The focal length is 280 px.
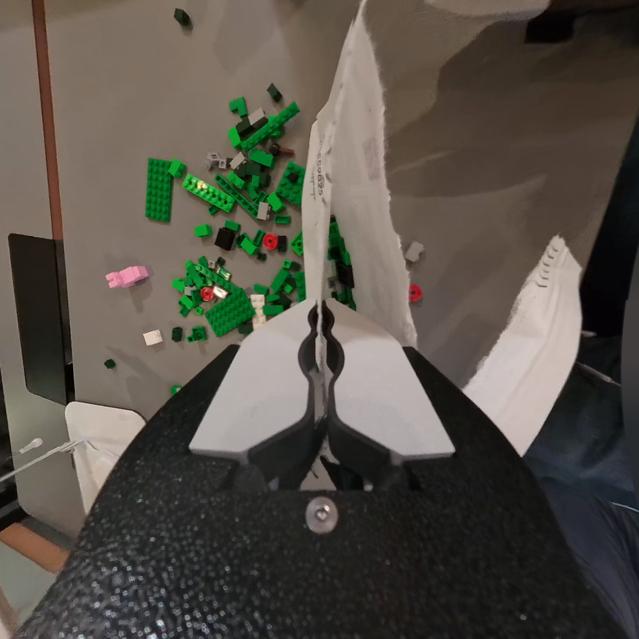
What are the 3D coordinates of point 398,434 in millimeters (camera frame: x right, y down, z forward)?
(19, 28, 67)

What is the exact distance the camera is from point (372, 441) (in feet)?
0.216

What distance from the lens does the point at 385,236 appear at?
9.9cm

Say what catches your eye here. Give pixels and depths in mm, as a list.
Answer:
- grey table [112,133]: 324 mm
- white paper bag [349,191]: 93 mm

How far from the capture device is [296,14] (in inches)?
9.70

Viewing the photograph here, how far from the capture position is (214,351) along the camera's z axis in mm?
337

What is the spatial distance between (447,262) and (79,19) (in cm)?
47.6

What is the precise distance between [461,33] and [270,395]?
0.302 metres

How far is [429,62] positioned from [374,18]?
60mm

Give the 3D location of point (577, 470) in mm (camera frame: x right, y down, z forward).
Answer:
(297, 174, 321)

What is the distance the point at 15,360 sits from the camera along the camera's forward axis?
17.96 inches

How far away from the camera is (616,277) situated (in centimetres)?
24.8

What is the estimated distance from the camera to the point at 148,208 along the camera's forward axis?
0.322 meters

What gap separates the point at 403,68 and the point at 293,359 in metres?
0.271

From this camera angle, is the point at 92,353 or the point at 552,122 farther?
the point at 92,353

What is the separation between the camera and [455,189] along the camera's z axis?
0.234m

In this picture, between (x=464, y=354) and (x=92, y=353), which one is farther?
(x=92, y=353)

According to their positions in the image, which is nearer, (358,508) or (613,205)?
(358,508)
